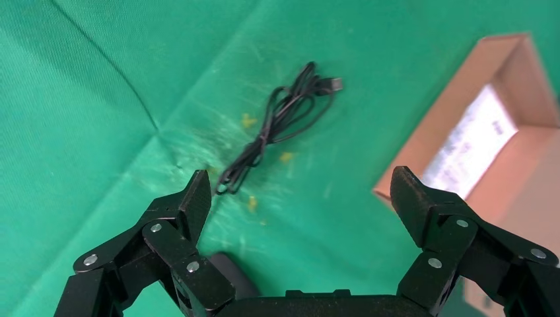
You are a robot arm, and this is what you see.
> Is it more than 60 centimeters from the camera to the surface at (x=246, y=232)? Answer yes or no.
No
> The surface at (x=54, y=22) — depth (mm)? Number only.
199
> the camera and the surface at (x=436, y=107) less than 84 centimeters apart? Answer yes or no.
Yes
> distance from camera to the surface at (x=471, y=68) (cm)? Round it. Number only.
36
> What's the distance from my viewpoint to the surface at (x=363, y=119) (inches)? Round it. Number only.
13
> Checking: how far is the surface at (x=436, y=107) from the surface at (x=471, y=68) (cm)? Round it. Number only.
6
